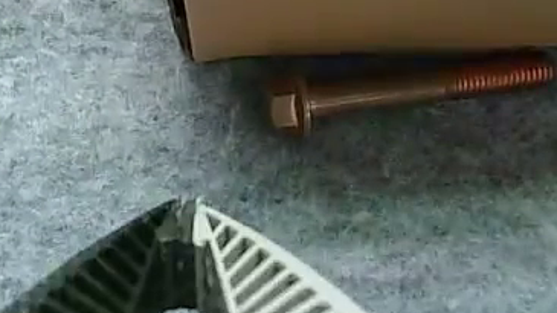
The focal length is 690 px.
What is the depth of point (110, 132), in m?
0.159
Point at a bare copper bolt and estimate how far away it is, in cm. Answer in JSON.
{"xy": [298, 101], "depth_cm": 14.7}
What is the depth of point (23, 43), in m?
0.165
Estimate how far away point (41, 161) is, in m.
0.156
